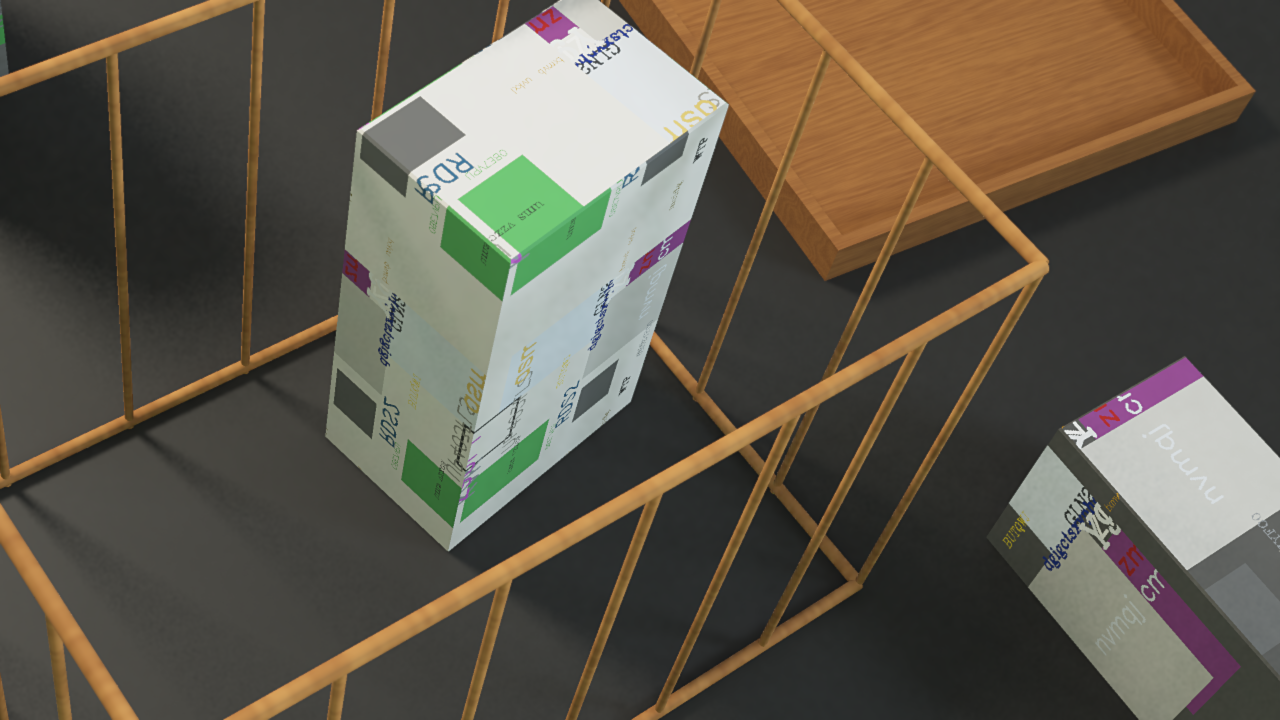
Q1. What's the depth of the box located at (511,259) in this frame? Use mm. Number only.
A1. 534

Q2. How far is the point at (113,259) from where the picture was taken? Use mm. Number only.
A2. 708

Q3. If I'm looking through this camera, how far away is the point at (1149,700)? Use mm. Number only.
A3. 669

Q4. Checking: how far is the point at (1101,391) from my camera right now? Use mm. Number only.
A4. 759

Q5. Which is nearer to the camera, would you say: the point at (1026,107) or the point at (120,262)?
A5. point at (120,262)

Q6. distance from camera to the point at (579,286)? Use mm. Number only.
A6. 589

Q7. Depth of the point at (868,105) from the viewer? Use mm. Number only.
A7. 820

Q8. How far would I have to move to get from the box located at (511,259) to the point at (113,259) in a straight line? Use mm. Number only.
A8. 234

